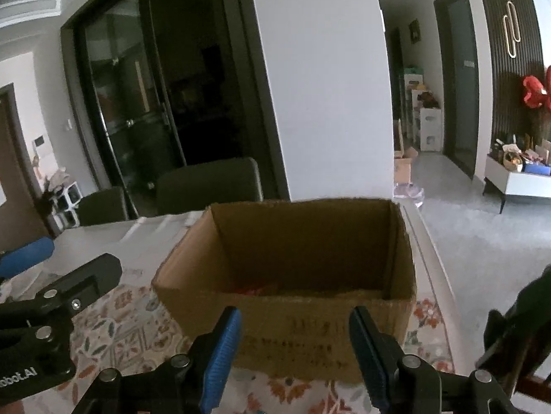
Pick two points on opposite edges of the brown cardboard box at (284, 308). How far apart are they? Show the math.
Actual size ~ 20.2 cm
Endpoints: (284, 202), (284, 376)
Apparent size = 376 - 202 = 174 px
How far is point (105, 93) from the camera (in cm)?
126.3
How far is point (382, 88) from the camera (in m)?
1.05
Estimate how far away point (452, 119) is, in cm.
252.6
